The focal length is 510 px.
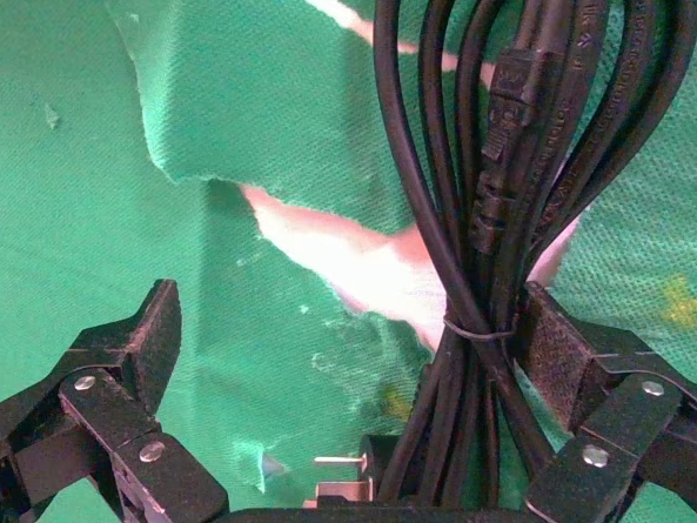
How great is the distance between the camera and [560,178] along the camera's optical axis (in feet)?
0.44

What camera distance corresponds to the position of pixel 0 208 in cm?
22.3

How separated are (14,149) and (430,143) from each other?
177 millimetres

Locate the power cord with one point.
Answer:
[484, 215]

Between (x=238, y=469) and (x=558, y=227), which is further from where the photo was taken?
(x=238, y=469)

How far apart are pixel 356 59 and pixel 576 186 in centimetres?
7.1

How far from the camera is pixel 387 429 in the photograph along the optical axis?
20.4 cm

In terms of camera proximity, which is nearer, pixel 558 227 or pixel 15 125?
pixel 558 227

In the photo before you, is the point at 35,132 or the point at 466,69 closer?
the point at 466,69

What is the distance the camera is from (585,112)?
0.14m

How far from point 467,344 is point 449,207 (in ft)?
0.13

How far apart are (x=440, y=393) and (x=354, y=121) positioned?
0.282 ft

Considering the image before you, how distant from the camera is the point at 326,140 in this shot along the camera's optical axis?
162mm

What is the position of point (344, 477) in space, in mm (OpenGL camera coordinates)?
(-2, -95, -222)

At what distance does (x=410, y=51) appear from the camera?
144mm

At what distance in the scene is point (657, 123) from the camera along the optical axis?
0.13 m

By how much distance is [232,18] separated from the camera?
156 mm

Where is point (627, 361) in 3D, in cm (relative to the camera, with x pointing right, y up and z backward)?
(6.2, -2.2, -11.7)
